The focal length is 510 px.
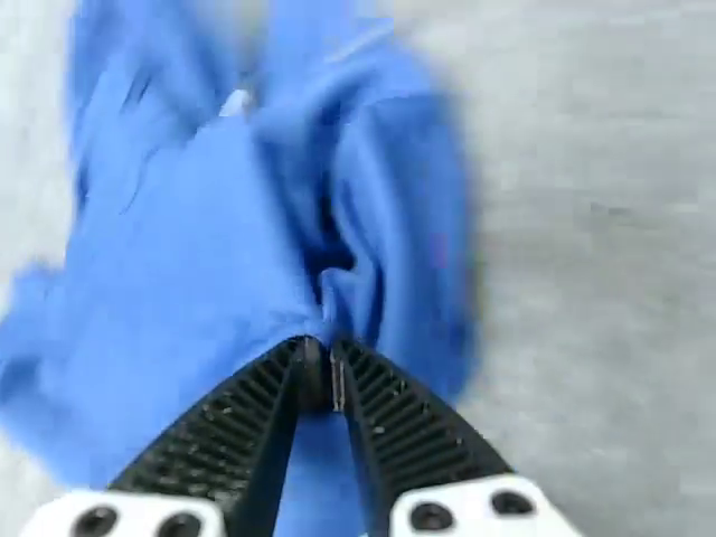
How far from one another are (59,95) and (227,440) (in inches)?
9.18

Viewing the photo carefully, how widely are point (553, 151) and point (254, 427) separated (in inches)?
6.85

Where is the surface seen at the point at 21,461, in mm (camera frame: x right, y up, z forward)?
(-153, -95, 242)

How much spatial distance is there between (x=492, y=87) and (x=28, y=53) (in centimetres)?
23.0

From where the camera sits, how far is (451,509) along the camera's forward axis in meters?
0.07

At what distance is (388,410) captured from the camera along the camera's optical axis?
100 millimetres

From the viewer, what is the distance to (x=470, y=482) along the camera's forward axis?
0.08 metres

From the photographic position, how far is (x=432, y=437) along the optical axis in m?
0.09

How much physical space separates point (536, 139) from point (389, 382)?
147 mm

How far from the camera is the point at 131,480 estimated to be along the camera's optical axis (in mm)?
81

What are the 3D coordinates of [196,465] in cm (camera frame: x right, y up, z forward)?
(-2.5, -3.4, 8.5)

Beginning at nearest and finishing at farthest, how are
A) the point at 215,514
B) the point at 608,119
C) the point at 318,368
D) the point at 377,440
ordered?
the point at 215,514 → the point at 377,440 → the point at 318,368 → the point at 608,119

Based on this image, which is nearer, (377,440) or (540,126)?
(377,440)

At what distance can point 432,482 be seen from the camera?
0.08m

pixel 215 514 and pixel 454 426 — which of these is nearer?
pixel 215 514

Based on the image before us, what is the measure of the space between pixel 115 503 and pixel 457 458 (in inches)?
2.12

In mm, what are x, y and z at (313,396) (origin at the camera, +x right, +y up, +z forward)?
(-8, -33, 123)

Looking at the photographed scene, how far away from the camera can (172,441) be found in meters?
0.09

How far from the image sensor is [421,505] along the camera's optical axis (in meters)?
0.07

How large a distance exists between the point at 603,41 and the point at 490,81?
0.05 m

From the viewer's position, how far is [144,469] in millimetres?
84

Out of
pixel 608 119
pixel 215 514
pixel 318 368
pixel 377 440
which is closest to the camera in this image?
pixel 215 514

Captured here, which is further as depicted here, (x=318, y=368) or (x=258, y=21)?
(x=258, y=21)
